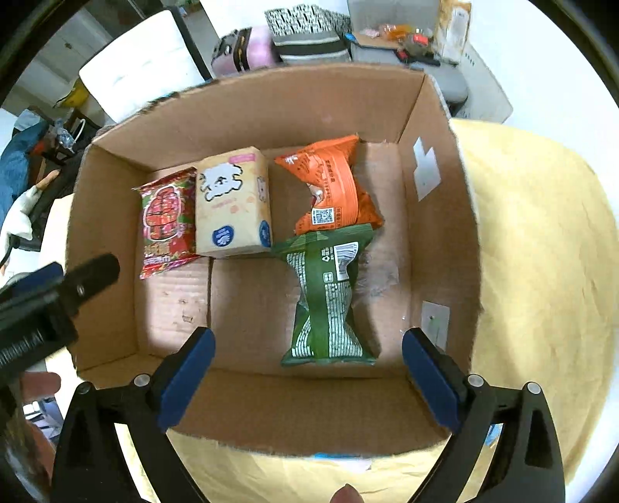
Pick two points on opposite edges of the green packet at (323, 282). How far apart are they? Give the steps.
Physical size ≈ 10.9 cm
Edge pixels: (322, 231), (325, 363)
Size in the image = √((325 - 322)² + (363 - 231)²) = 132 px
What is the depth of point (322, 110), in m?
0.179
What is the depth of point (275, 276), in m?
0.230
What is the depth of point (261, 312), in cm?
22.8
